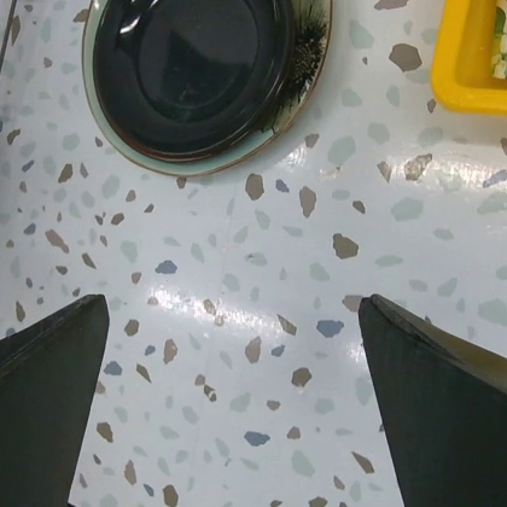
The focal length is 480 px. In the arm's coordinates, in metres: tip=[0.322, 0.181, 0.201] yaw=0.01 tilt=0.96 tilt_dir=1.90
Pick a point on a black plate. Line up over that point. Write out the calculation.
Black plate: at (194, 42)
Spot straight below the gripper: (347, 279)
Gap right in the picture ~ -0.100 m
Gap up in the picture ~ 0.166 m
Picture right, in the arm's axes = (cos(yaw), sin(yaw)) = (cos(0.01), sin(0.01)) = (1.000, 0.010)
Picture up, in the arm's axes = (-sin(yaw), cos(yaw)) = (-0.010, 1.000)
Move = gap right * picture right + gap up * picture up = -0.100 * (1.000, 0.010) + 0.166 * (-0.010, 1.000) = (-0.102, 0.165) m
Target = tip + move = (0.322, 0.181) + (-0.102, 0.165) = (0.220, 0.346) m
Distance to move = sqrt((-0.102)**2 + 0.165**2) = 0.194 m
Lined up to begin with (within 0.02 m)? 0.194 >= 0.02, so no
